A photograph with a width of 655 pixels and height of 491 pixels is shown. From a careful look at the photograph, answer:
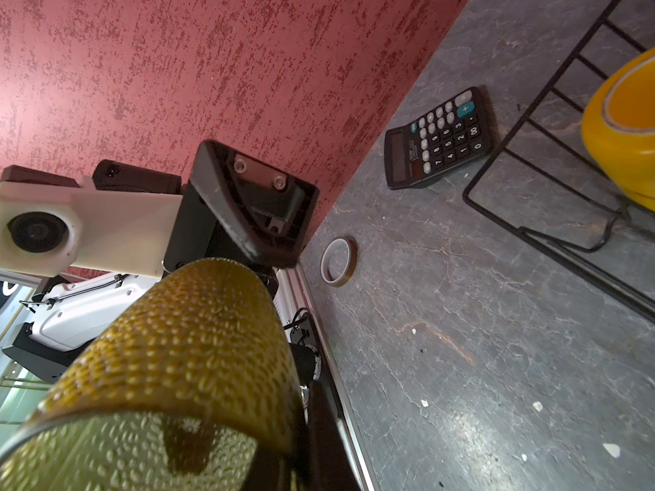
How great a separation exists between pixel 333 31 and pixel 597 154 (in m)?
0.48

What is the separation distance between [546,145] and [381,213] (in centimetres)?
23.8

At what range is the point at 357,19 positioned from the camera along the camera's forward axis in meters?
0.54

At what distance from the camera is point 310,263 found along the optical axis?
2.205 feet

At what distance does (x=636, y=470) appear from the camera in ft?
0.80

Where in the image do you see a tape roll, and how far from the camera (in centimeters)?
(347,268), 54.1 centimeters

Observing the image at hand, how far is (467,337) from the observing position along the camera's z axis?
1.179ft

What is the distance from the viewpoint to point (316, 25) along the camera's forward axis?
522 millimetres

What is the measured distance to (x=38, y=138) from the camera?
1.525 ft

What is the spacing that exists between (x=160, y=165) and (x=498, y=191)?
1.918 feet

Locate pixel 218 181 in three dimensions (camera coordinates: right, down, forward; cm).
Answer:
(-4.6, -2.5, 11.8)

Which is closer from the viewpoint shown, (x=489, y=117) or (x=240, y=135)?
(x=489, y=117)

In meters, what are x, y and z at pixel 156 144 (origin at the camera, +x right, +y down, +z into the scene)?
(-0.339, -0.186, 0.536)

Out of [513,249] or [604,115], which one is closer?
[604,115]

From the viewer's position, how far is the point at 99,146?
505 mm

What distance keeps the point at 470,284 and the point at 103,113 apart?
0.64 metres

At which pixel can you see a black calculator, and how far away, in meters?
(441, 137), 0.449 meters

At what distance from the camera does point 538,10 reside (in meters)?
0.41

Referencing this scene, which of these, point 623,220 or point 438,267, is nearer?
point 623,220
